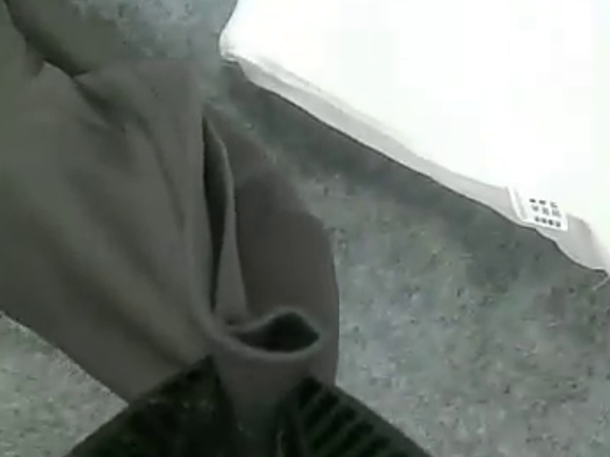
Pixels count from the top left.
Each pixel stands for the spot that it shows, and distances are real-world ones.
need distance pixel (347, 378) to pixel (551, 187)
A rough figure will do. 9 cm
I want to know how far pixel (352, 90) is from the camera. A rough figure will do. 22 cm
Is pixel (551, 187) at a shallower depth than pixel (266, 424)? No
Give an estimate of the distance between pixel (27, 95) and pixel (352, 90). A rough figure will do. 8 cm
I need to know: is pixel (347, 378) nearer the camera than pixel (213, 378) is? No
